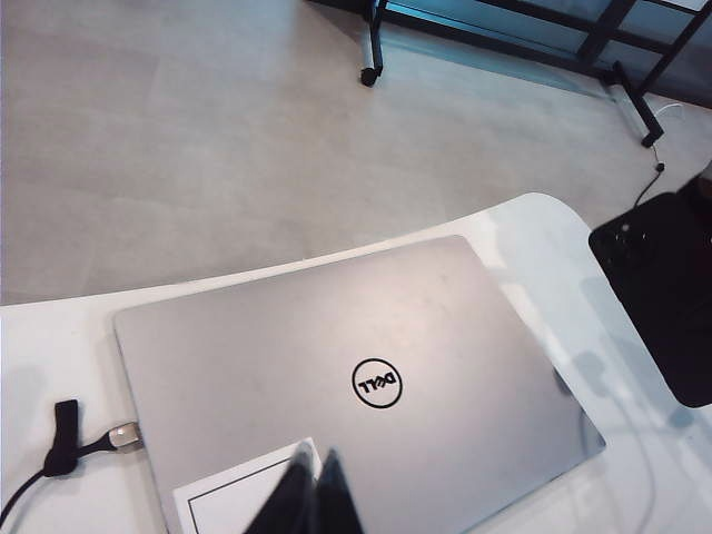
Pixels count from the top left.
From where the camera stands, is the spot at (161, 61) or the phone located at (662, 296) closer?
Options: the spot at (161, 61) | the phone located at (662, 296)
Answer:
the phone located at (662, 296)
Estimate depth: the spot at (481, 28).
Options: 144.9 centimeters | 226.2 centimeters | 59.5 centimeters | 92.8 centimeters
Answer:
226.2 centimeters
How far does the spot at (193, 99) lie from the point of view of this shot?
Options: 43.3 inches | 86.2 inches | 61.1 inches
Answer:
61.1 inches
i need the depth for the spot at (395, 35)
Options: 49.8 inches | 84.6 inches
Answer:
84.6 inches
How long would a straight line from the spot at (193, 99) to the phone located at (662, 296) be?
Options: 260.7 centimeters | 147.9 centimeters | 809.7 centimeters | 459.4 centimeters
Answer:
147.9 centimeters
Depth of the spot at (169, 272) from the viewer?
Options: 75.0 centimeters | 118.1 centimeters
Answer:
118.1 centimeters
